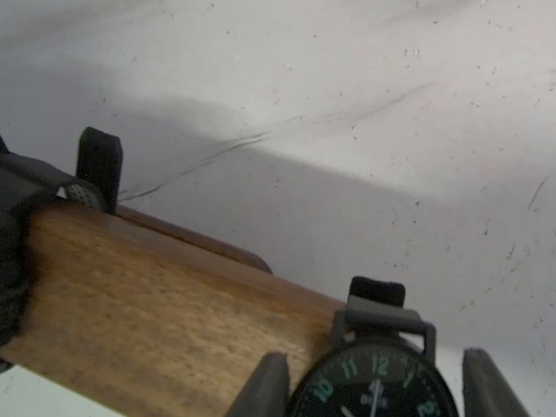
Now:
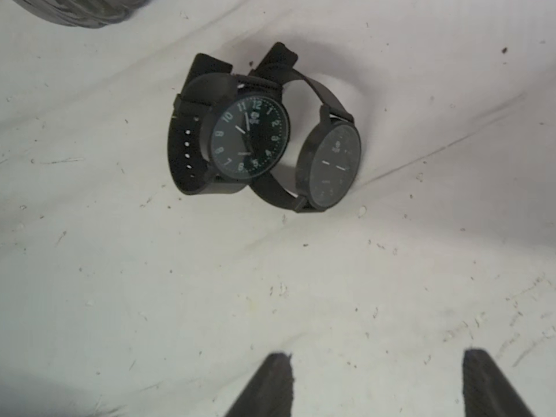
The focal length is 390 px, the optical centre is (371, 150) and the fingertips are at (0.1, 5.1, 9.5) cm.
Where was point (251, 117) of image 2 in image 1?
out of view
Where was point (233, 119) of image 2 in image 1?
out of view
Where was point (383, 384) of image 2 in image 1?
[501, 118]
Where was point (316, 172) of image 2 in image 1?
out of view
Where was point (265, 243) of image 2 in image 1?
[400, 19]
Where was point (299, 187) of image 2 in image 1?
out of view
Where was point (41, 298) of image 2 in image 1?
[187, 52]
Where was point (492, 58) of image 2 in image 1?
out of view
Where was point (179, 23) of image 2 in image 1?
out of view
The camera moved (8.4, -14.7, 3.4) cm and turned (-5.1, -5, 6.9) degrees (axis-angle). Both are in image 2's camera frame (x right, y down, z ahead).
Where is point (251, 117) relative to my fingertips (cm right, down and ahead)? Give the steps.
Match in image 1: out of view, so can't triangulate
Depth ≈ 17.1 cm
Right of the camera = (x - centre x) · depth / focal length = (251 - 371) · 17.1 / 390 = -5.3 cm
Down from the camera = (y - centre y) · depth / focal length = (117 - 150) · 17.1 / 390 = -1.4 cm
Offset = (right, down, depth) - fingertips = (-5.3, -1.4, 17.1) - (0.1, 5.1, 9.5) = (-5.4, -6.5, 7.6) cm
Between the fingers? no
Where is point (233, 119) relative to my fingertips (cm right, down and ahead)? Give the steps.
Match in image 1: out of view, so can't triangulate
Depth ≈ 16.4 cm
Right of the camera = (x - centre x) · depth / focal length = (233 - 371) · 16.4 / 390 = -5.8 cm
Down from the camera = (y - centre y) · depth / focal length = (119 - 150) · 16.4 / 390 = -1.3 cm
Offset = (right, down, depth) - fingertips = (-5.8, -1.3, 16.4) - (0.1, 5.1, 9.5) = (-5.9, -6.4, 6.9) cm
Between the fingers? no
